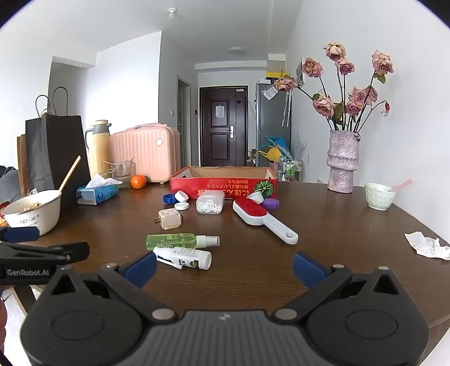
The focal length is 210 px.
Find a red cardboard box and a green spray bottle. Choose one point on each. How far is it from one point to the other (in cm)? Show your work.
Red cardboard box: at (238, 182), depth: about 61.6 cm
Green spray bottle: at (166, 240), depth: about 34.9 cm
Difference across the image: about 18.9 cm
Depth difference = 61.6 - 34.9 = 26.7 cm
Total distance = sqrt(difference across the image^2 + depth difference^2) = sqrt(18.9^2 + 26.7^2) = 32.7 cm
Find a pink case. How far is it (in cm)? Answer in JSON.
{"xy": [153, 144], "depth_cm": 79.0}
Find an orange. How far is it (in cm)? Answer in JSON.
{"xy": [138, 182], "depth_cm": 76.8}
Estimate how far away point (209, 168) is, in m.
0.837
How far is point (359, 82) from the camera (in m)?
0.819
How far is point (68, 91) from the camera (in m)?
2.784
